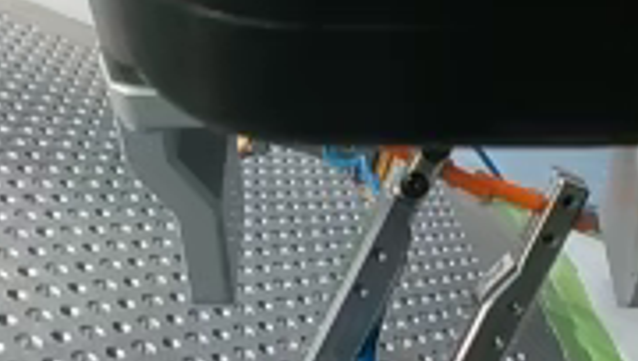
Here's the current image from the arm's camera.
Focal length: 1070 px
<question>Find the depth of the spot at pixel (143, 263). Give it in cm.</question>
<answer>47</answer>
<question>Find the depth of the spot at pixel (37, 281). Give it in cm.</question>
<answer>42</answer>
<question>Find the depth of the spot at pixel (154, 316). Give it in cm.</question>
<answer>43</answer>
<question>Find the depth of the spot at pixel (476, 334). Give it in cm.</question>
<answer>18</answer>
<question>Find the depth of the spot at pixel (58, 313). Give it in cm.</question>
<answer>41</answer>
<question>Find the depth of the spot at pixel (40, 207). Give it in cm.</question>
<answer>48</answer>
